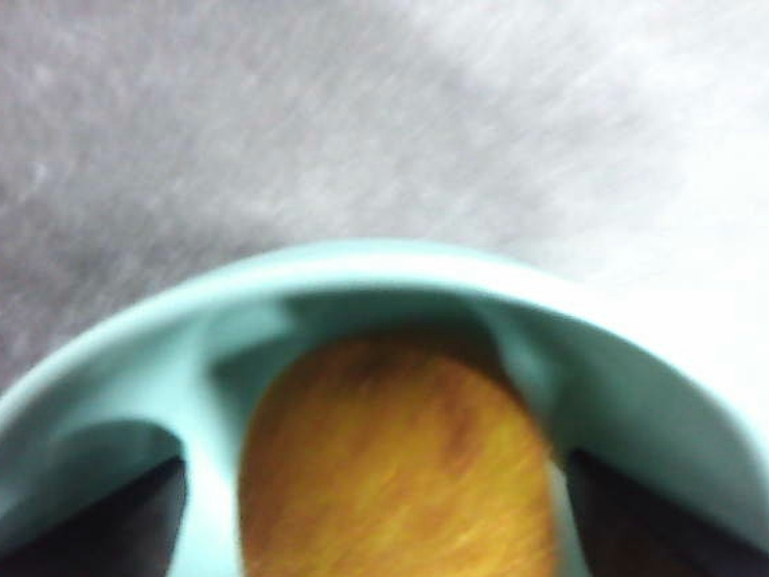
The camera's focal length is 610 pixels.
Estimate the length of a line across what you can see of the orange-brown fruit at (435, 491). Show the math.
Actual size ≈ 5.1 cm
Opposite edges: (239, 491), (550, 491)
Size in pixels = 550 − 239 = 311 px
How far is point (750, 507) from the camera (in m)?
0.09
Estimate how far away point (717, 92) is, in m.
0.12
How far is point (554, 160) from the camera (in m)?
0.12
